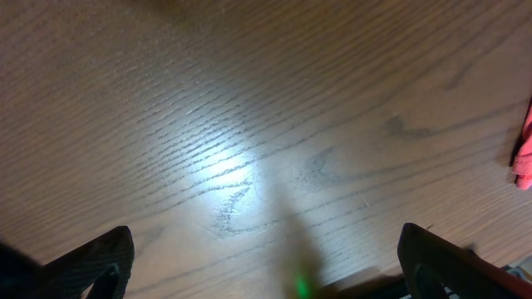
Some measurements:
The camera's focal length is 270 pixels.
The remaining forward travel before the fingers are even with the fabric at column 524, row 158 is 14.4cm.
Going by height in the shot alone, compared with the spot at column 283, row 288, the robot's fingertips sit higher.
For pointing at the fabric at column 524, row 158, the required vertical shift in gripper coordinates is down.
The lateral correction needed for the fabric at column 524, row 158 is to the right.
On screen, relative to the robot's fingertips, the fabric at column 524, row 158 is higher.
